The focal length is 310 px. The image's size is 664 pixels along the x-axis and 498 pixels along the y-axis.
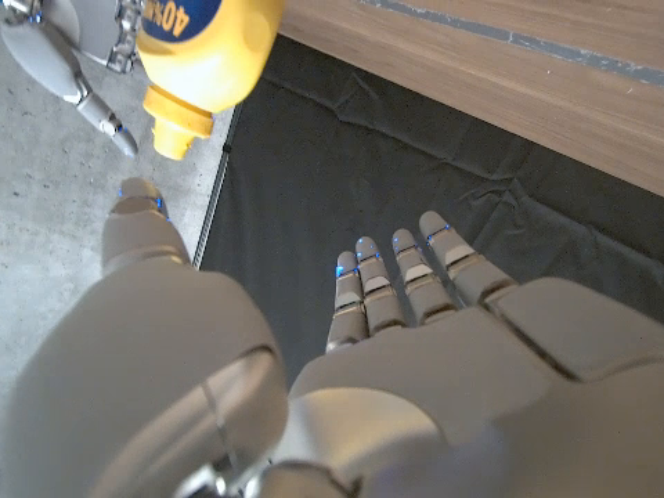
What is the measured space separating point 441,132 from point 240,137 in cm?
62.3

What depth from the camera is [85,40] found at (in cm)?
30.7

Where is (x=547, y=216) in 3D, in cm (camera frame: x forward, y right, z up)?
(45.2, 32.3, 4.5)

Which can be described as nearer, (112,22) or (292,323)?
(112,22)

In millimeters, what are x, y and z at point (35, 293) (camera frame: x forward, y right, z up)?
(881, -823, -116)

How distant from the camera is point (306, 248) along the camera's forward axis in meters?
0.758

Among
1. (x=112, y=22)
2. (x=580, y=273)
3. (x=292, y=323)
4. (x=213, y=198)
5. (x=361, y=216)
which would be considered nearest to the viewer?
(x=112, y=22)

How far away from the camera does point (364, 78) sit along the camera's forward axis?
666 mm

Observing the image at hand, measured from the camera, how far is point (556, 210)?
0.445 meters

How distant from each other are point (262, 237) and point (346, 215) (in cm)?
29.1

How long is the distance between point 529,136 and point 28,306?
125.7 cm

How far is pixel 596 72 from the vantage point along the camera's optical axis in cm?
23.9

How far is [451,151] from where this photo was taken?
0.544m

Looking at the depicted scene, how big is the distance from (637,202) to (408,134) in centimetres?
35.5

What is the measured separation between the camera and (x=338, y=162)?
2.306ft

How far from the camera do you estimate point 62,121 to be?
749mm

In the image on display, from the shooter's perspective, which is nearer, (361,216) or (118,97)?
(361,216)
